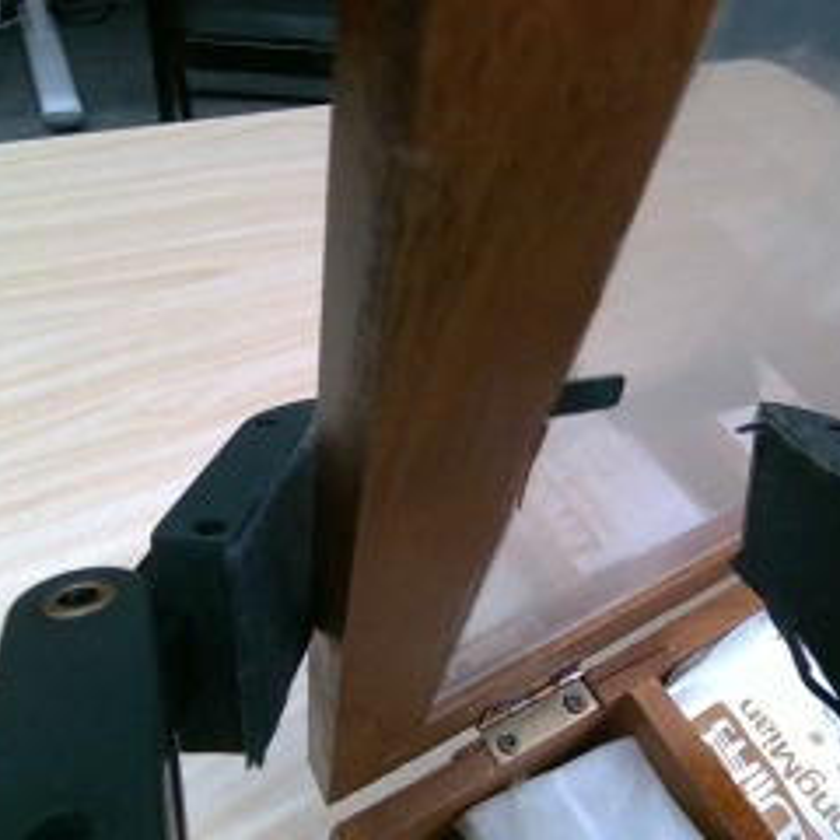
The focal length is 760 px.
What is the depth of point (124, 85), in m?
1.52
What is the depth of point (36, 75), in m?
1.42
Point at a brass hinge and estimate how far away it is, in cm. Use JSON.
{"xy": [523, 722], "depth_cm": 14.6}
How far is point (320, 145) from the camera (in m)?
0.37
